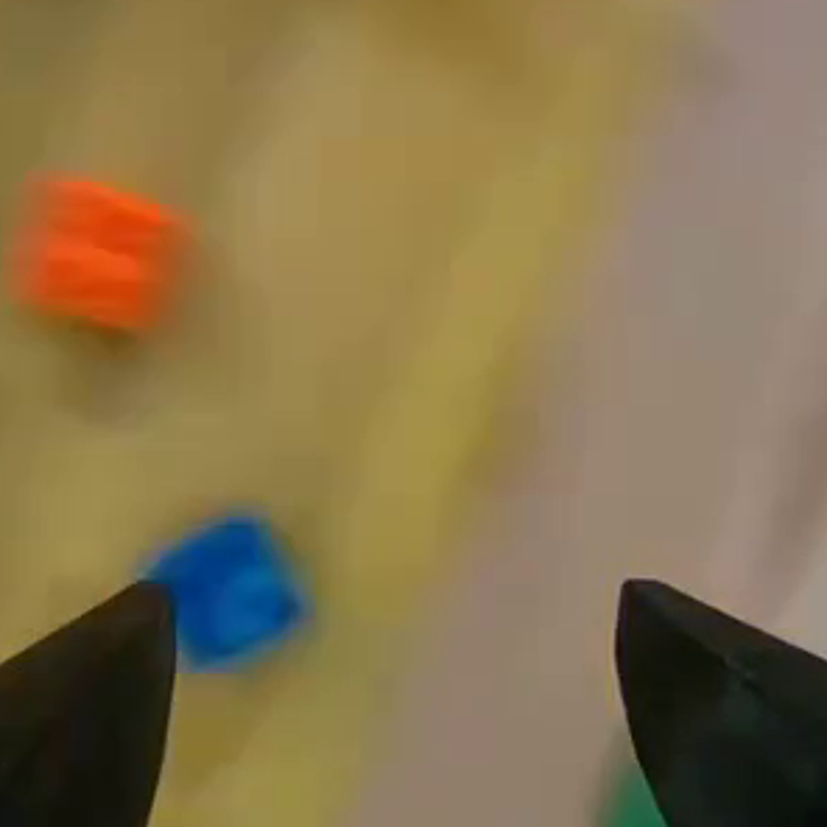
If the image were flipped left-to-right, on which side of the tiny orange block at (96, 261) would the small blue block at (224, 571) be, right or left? Left.
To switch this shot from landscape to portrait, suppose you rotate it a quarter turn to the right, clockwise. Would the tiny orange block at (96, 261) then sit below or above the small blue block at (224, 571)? Above.
